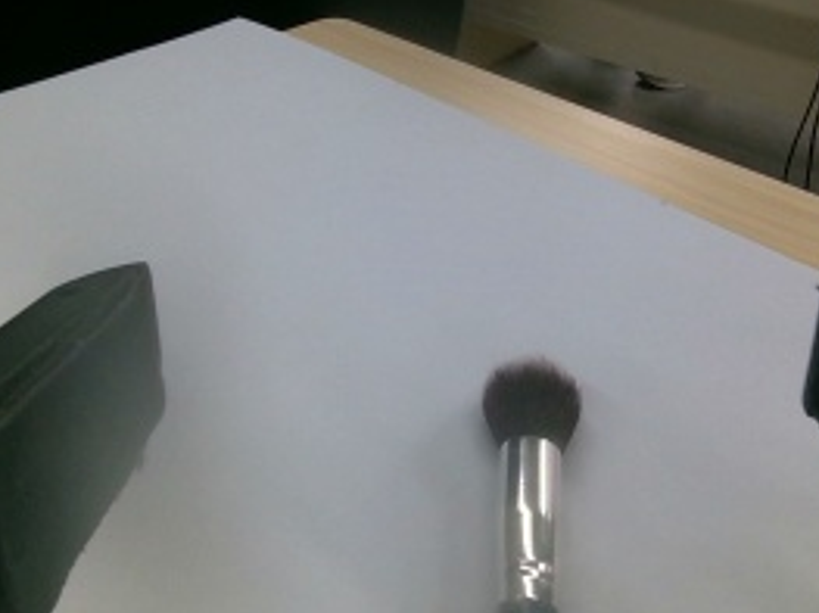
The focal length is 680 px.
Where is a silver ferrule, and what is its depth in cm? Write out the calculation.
Location: (530, 455)
Edges: (503, 518), (553, 520)
Size in the image = √((553 - 503)² + (520 - 518)²) = 50 px
Real size ≈ 1.5 cm
Depth = focal length · real size / size in the image = 680 · 1.5 / 50 = 20.4 cm
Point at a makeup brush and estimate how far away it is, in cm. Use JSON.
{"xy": [530, 393], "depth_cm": 22.4}
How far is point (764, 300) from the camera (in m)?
0.297
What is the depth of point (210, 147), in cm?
40.1
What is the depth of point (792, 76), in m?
1.312
